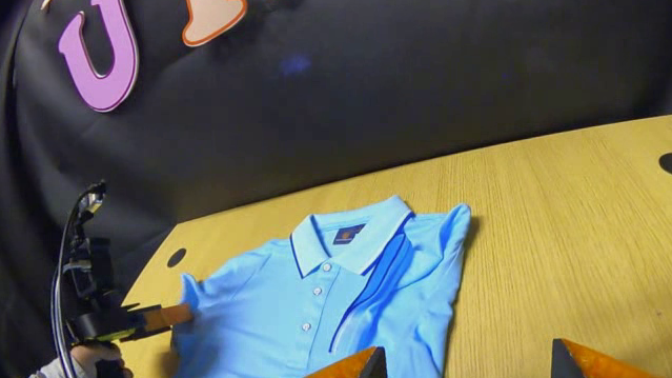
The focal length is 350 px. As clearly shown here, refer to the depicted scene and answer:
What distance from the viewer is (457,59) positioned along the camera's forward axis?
1.280ft

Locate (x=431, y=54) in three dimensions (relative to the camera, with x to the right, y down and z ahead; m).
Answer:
(0.110, -0.201, 0.395)

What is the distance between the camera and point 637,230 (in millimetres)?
215

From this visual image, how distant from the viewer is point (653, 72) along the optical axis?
304 millimetres

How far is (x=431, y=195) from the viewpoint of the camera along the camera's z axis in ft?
1.376

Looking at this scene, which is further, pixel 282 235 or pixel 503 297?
pixel 282 235

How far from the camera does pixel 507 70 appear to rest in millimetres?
380

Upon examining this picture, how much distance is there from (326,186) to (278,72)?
8.94 inches

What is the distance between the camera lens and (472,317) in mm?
244

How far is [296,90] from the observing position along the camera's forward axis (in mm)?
474

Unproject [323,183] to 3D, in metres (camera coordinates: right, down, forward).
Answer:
(-0.022, -0.010, 0.579)

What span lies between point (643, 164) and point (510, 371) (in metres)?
0.319

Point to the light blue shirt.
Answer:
(327,324)

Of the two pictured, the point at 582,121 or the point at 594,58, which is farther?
the point at 582,121

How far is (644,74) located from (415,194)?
40.9 centimetres

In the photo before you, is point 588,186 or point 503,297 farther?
point 588,186

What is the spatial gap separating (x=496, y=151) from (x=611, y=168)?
171mm

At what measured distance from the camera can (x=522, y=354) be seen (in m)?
0.193
